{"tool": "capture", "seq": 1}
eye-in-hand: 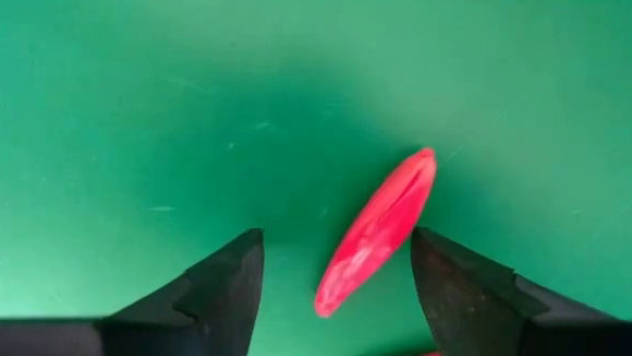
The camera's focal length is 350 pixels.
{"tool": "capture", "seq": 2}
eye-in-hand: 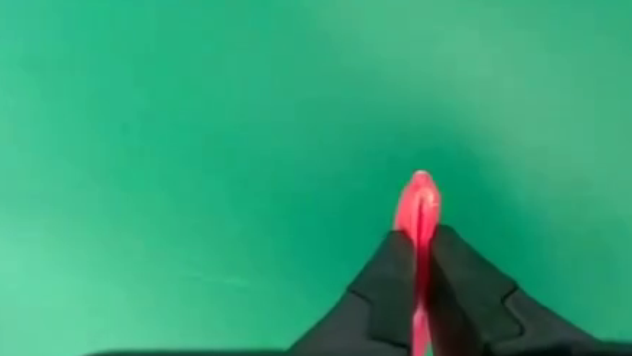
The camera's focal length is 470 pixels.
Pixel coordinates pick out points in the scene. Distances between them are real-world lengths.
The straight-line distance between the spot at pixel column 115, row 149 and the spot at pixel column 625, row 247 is 17 cm.
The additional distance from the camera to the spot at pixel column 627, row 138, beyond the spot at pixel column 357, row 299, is 6 cm.
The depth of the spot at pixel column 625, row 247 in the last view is 13 cm.
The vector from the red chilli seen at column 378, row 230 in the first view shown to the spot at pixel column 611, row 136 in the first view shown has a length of 8 cm.
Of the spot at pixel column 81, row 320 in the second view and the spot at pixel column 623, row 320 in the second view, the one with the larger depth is the spot at pixel column 81, row 320 in the second view.
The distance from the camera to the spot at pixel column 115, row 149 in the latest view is 17 cm.
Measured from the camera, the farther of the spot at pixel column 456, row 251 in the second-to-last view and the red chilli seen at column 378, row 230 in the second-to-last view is the red chilli seen at column 378, row 230 in the second-to-last view.
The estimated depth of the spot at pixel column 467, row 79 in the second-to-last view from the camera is 11 cm.
